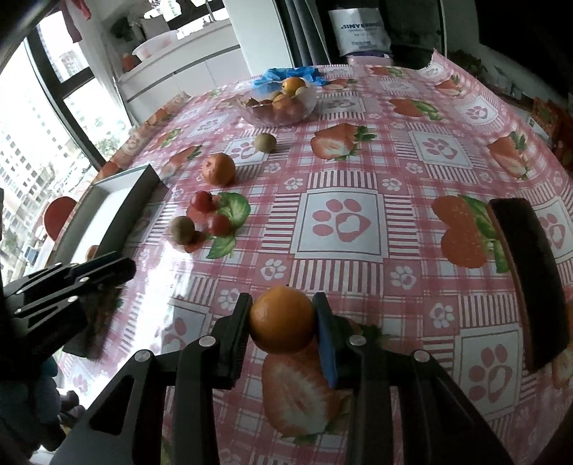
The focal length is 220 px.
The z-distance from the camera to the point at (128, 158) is sixteen inches.
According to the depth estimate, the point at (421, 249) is six inches from the camera.
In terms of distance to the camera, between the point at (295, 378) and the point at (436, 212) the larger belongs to the point at (436, 212).
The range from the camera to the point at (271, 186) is nine inches.
